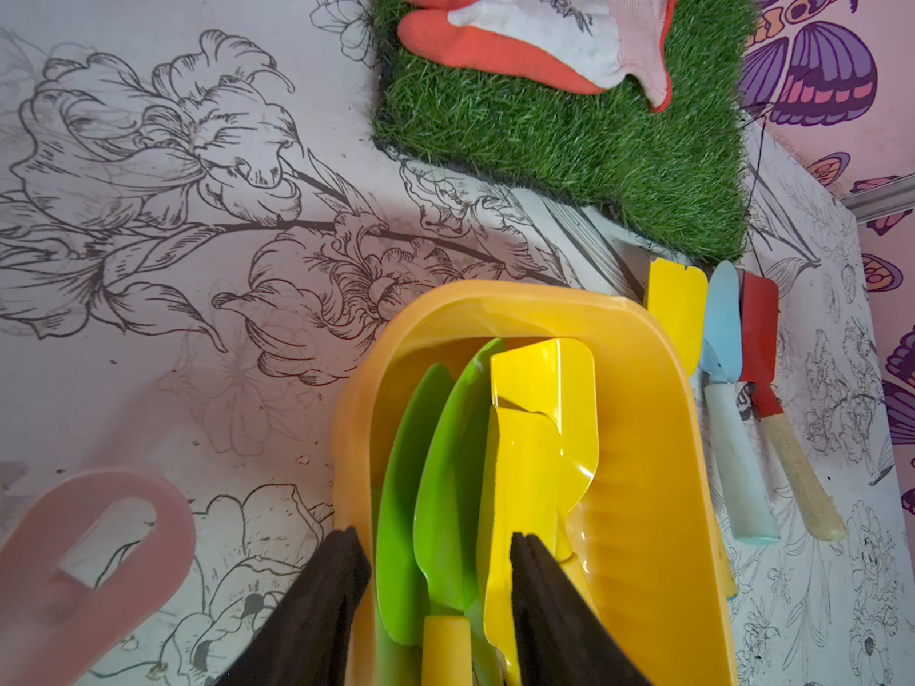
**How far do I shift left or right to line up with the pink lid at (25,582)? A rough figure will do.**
left: 11cm

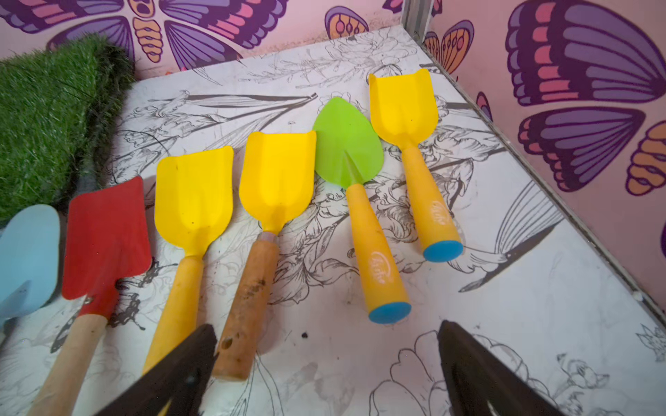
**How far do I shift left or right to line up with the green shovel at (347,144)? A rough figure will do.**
right: 2cm

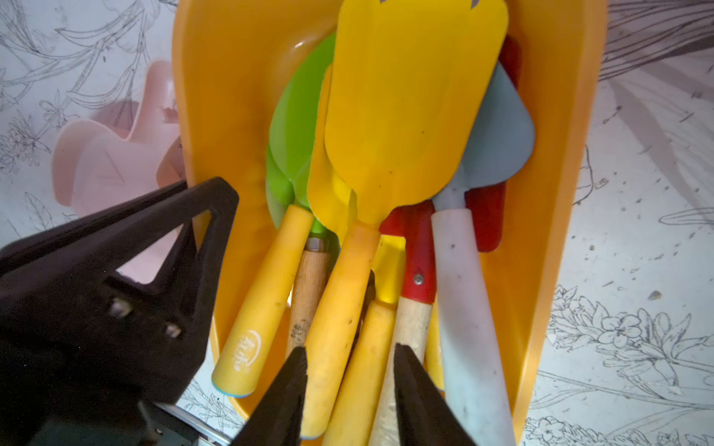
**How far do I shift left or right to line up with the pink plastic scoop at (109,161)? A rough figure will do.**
left: 21cm

